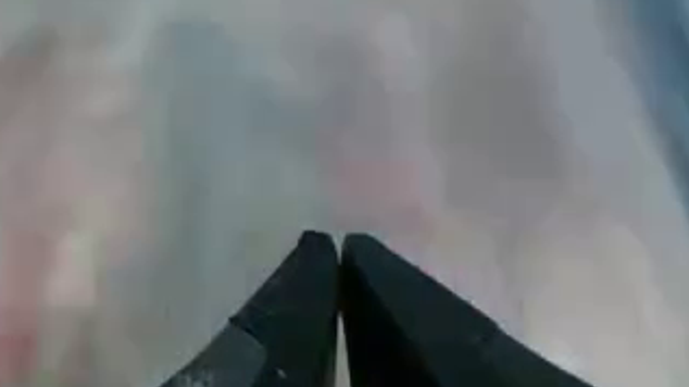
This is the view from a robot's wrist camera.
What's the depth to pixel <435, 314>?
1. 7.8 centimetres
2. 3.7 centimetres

1

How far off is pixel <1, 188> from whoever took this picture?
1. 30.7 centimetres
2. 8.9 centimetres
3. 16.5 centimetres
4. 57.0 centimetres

3

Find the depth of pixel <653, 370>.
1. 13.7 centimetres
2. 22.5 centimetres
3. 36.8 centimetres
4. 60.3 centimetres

2

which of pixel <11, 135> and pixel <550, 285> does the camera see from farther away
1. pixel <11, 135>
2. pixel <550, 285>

2

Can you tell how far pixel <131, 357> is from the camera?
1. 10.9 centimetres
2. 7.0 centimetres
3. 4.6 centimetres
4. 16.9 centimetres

4

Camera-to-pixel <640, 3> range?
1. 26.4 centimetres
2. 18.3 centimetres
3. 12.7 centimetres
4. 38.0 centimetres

1

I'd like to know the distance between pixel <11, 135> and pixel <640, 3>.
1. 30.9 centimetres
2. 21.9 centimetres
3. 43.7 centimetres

2

